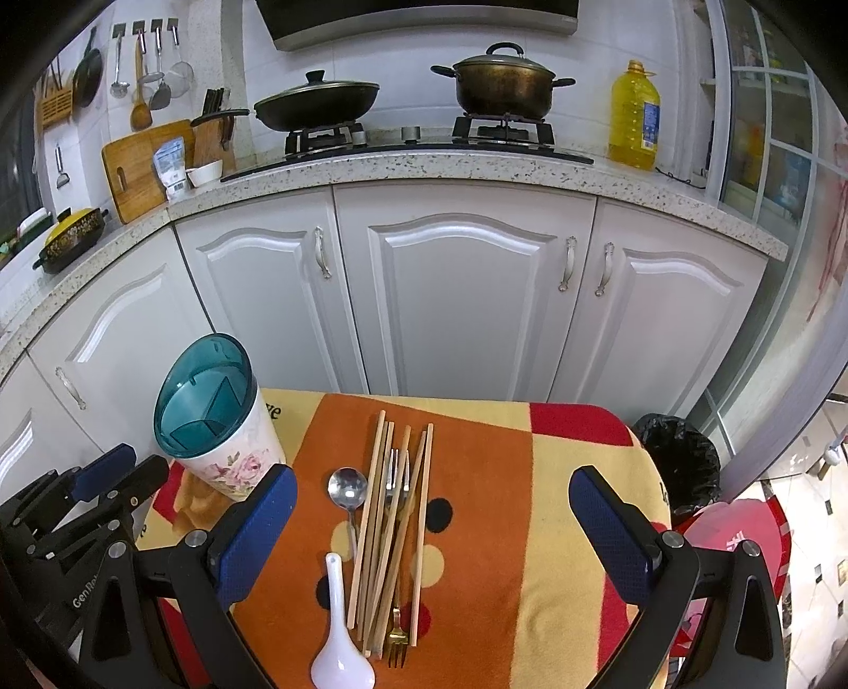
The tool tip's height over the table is 18 cm.
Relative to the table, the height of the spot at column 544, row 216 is 16 cm.
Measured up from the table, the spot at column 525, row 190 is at 20 cm.
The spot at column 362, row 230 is 12 cm above the table.
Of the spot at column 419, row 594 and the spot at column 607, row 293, the spot at column 419, row 594 is lower.
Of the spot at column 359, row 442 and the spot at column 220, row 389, the spot at column 220, row 389 is higher.
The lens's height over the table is 30 cm.
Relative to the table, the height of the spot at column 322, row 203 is 18 cm.
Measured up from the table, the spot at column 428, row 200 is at 17 cm.
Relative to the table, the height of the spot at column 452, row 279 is 2 cm.
